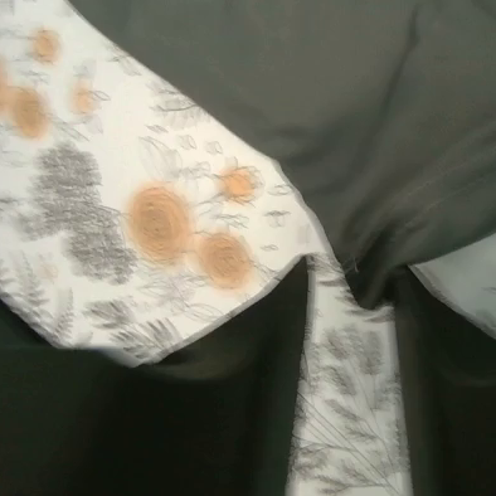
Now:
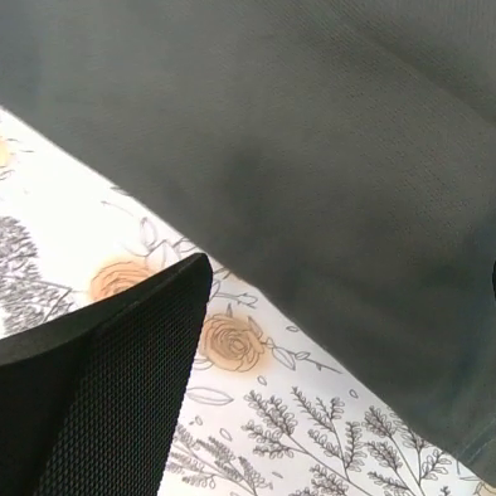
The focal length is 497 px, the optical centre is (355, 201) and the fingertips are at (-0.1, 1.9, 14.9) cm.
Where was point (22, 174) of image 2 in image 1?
[99, 117]
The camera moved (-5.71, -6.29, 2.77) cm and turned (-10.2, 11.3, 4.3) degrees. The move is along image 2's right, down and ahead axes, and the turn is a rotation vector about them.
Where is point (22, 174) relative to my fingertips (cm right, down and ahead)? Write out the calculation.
In image 1: (99, 117)
Lens distortion: small
Without the rotation = (99, 117) rotated by (10.2, -11.3, -4.3) degrees = (-69, 31)
Disparity in y = 31 − 174 = -143 px
Pixels from centre = 31 − 201 = -170 px
Depth = (focal length × move down − pixels from centre × move ahead) / disparity = (497 × (-6.29) − (-170) × 2.77) / (-143) = (-3126.13 − (-470.9)) / (-143) = -2655.23 / (-143) = 18.6 cm
Right of the camera ≈ -12.7 cm
Down from the camera ≈ -1.0 cm
Offset = (right, down, depth) − fingertips = (-12.7, -1.0, 18.6) − (-0.1, 1.9, 14.9) = (-12.6, -2.9, 3.7) cm
Is that point where the fingertips would close? no
